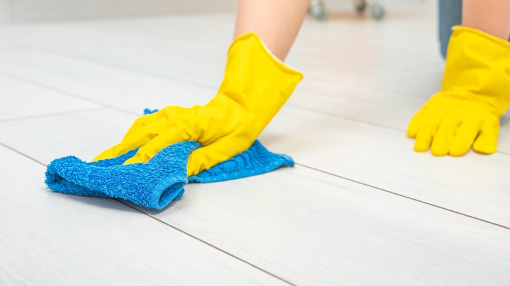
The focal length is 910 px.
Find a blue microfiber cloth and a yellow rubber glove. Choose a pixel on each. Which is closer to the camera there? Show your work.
Blue microfiber cloth: at (153, 173), depth ≈ 92.0 cm
Yellow rubber glove: at (221, 113), depth ≈ 102.6 cm
Comparison: 92.0 < 102.6
Closer: blue microfiber cloth
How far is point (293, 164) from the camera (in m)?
1.045
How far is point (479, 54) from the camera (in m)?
1.165
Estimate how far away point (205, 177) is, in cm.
99.1
